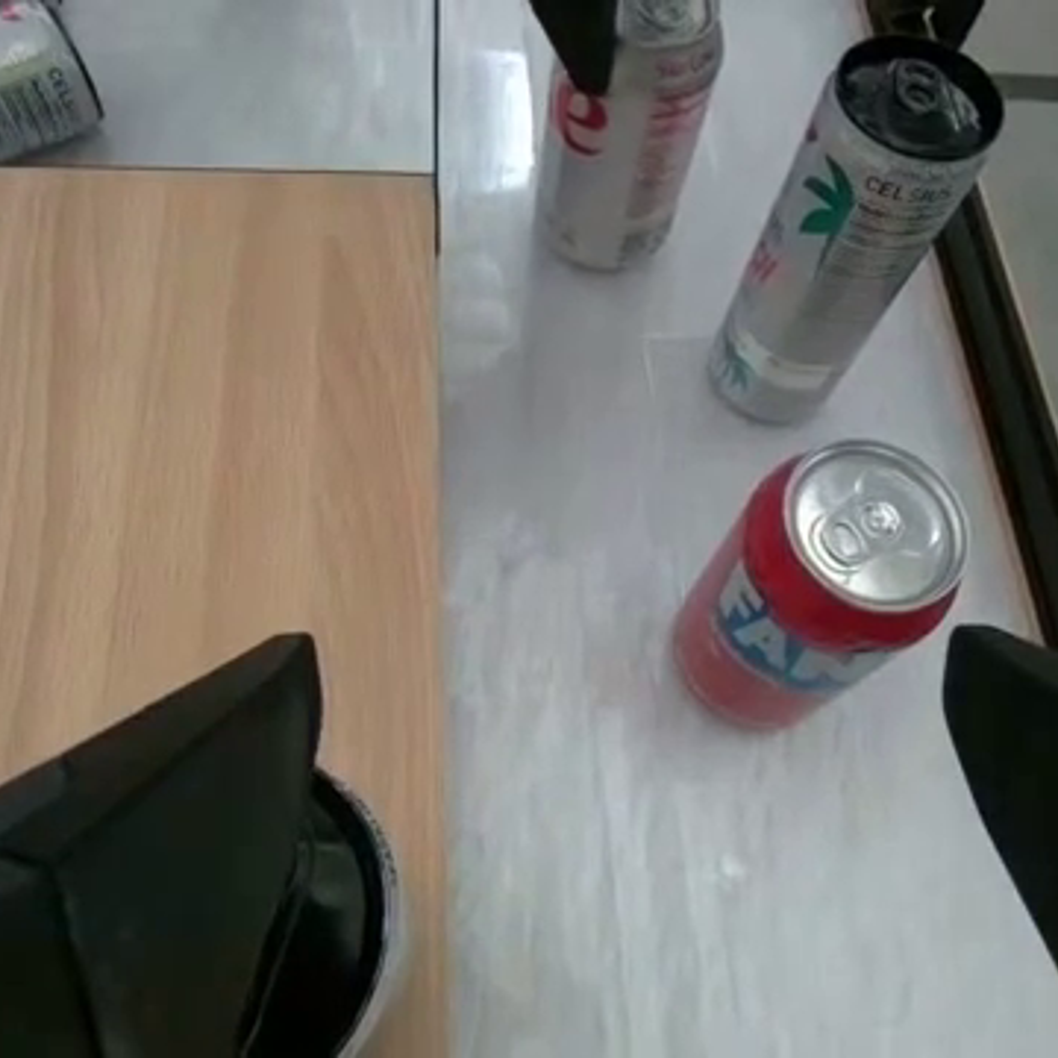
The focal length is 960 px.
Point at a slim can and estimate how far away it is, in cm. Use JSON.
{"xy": [906, 119], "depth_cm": 29.6}
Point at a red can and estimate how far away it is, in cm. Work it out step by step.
Location: (827, 583)
Edge pixels: (754, 490), (873, 669)
Size in the image = sqrt((873 - 754)**2 + (669 - 490)**2) = 215 px
Real size ~ 6.3 cm
Depth = focal length * real size / size in the image = 960 * 6.3 / 215 = 28.1 cm
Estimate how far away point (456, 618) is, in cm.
37.6
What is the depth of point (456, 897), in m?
0.332
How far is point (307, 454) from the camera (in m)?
0.348
